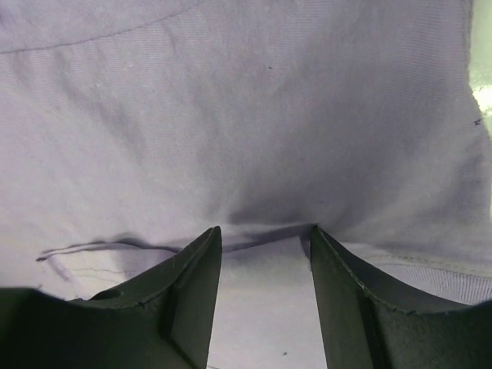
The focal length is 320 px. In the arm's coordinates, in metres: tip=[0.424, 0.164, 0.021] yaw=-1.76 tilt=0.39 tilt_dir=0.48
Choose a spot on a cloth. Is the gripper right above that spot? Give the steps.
Cloth: pixel (166, 116)
Where the gripper would land: (269, 223)
Gap right in the image ≈ -0.044 m
Gap up in the image ≈ 0.050 m
Image right, in the arm's axes = (cos(yaw), sin(yaw)) = (cos(-1.76), sin(-1.76)) = (-0.188, -0.982)
Image up, in the arm's axes = (-sin(yaw), cos(yaw)) = (0.982, -0.188)
Move = gap right · image right + gap up · image up = -0.044 · (-0.188, -0.982) + 0.050 · (0.982, -0.188) = (0.057, 0.034) m
Target = tip + move = (0.424, 0.164) + (0.057, 0.034) = (0.481, 0.198) m
Distance to move = √(0.057² + 0.034²) = 0.066 m
Lined up (within 0.02 m)? 0.066 ≥ 0.02, so no
